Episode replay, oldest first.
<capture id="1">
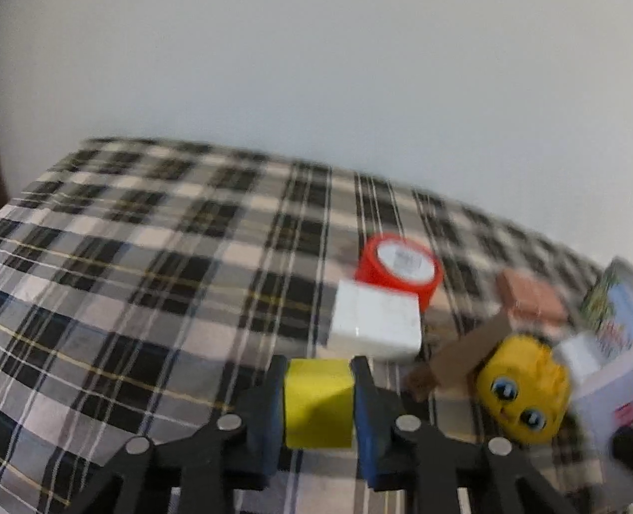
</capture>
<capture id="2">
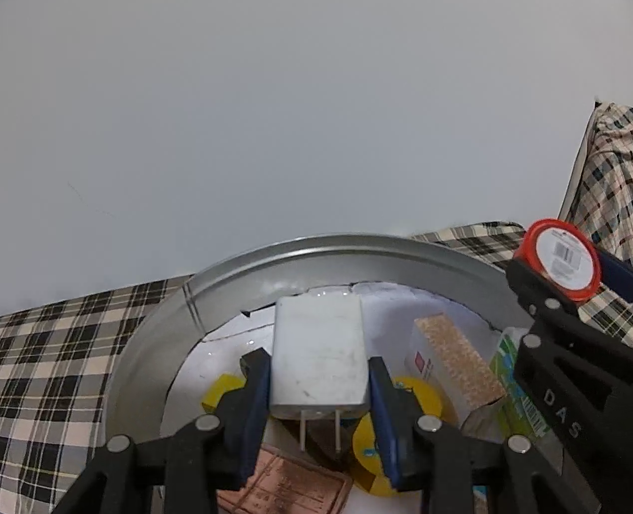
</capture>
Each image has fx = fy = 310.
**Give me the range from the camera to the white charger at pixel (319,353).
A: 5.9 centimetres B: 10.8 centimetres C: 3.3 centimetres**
B

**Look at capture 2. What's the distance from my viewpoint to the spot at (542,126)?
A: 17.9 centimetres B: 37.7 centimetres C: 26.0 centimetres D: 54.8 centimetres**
B

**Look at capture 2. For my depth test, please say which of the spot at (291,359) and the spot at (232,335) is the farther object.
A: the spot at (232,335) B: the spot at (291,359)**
A

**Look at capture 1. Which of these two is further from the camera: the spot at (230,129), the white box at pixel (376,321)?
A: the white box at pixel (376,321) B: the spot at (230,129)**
B

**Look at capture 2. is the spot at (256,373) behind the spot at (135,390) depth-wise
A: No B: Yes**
A

